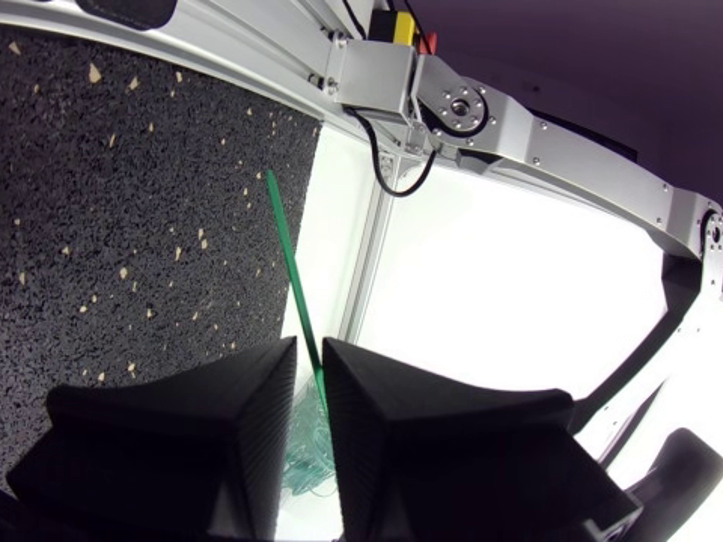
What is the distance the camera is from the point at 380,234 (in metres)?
0.67

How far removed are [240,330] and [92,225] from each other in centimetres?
17.4

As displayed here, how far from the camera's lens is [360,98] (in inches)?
9.36

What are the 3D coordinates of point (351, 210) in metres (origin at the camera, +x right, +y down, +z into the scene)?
(-0.015, -0.096, 0.535)

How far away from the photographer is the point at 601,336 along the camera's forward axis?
25.01 inches

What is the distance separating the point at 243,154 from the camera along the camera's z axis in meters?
0.20

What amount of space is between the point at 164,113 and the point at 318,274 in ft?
1.15

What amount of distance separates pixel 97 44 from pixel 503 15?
7.367ft

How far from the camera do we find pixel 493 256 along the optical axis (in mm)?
661

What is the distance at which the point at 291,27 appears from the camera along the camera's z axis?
0.525ft

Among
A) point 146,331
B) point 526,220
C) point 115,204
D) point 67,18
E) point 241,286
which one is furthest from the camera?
point 526,220

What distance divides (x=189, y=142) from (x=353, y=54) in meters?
0.15

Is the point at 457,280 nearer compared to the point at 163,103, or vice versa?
the point at 163,103

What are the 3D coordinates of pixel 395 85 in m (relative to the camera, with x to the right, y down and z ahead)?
(0.029, -0.138, 0.230)

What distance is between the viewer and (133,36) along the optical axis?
0.284 ft

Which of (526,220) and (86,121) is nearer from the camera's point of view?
(86,121)

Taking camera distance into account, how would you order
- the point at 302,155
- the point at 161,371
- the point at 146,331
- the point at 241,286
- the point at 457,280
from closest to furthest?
1. the point at 146,331
2. the point at 161,371
3. the point at 241,286
4. the point at 302,155
5. the point at 457,280

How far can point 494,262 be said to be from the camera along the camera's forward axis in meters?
0.66

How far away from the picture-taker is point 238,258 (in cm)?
23.3

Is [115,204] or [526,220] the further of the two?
[526,220]

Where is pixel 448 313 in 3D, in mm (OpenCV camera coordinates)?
(186, 92, 712)

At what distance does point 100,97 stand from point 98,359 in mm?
121

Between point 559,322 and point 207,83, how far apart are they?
2.479ft
